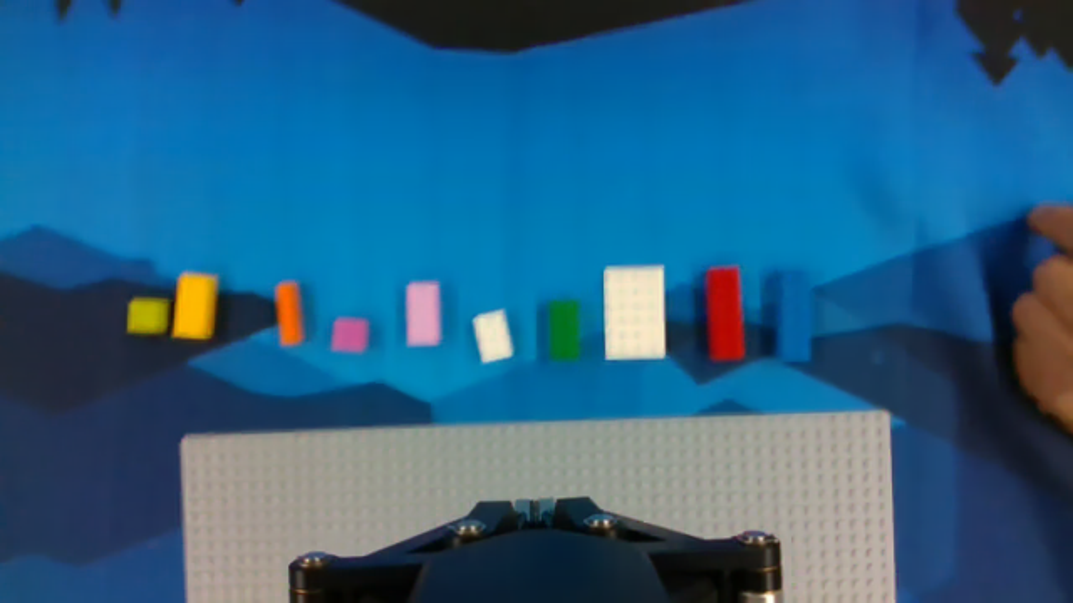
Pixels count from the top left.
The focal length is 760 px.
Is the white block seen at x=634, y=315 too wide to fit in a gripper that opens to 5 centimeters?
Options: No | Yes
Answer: No
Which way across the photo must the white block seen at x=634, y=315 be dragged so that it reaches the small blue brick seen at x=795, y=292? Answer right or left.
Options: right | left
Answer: right
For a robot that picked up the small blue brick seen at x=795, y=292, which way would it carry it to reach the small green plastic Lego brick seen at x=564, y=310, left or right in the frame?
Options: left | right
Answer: left
